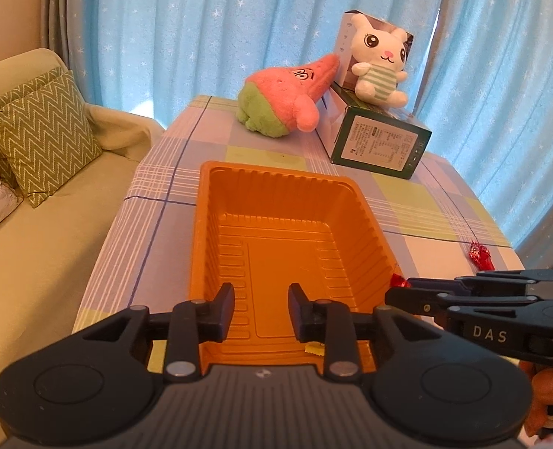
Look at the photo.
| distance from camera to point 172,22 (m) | 0.726 |
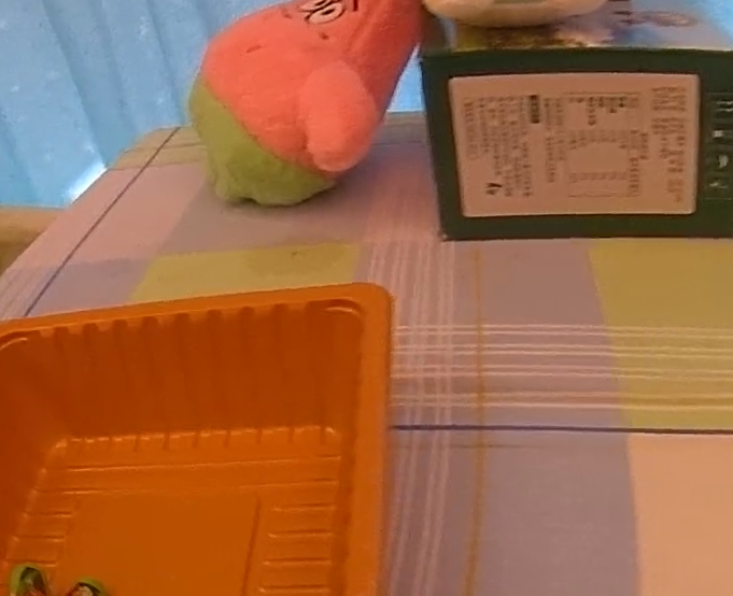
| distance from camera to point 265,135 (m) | 0.558 |
